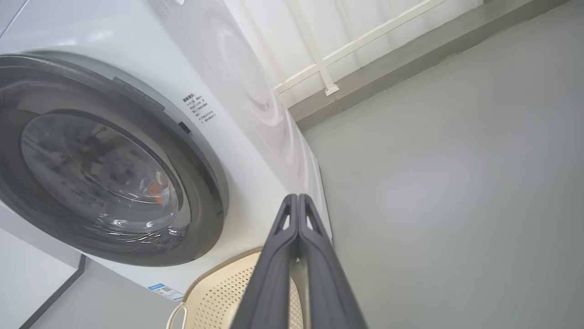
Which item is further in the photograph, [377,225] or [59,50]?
[377,225]

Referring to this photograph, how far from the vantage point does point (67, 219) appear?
495 millimetres

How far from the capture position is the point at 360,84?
3.681 ft

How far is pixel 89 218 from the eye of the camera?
1.672 feet

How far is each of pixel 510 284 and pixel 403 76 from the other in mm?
993

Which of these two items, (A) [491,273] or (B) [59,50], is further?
(A) [491,273]

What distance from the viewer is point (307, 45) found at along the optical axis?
1.122m

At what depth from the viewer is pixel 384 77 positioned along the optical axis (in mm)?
1075

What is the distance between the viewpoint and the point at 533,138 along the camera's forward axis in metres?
0.540

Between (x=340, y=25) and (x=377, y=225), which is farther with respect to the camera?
(x=340, y=25)

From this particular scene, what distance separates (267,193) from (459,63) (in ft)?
3.510

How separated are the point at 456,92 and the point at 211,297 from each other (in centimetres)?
109.9

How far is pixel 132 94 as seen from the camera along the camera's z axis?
0.305 meters

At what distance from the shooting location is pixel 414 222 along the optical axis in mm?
556

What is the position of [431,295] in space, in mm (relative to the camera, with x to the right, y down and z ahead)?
(280, 222, 431)

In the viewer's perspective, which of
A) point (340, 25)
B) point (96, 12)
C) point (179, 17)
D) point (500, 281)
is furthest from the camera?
point (340, 25)

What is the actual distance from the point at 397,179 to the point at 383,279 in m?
0.314

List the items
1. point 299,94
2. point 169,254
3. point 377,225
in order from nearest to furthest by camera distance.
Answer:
point 169,254 → point 377,225 → point 299,94

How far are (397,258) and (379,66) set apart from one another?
1.053 m

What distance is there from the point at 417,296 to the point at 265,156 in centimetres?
41.4

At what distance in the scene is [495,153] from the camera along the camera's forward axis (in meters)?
0.568

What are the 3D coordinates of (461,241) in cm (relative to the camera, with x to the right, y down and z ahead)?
(37.1, 12.5, 47.2)

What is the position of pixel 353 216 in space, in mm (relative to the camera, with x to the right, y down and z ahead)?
(189, 100, 669)
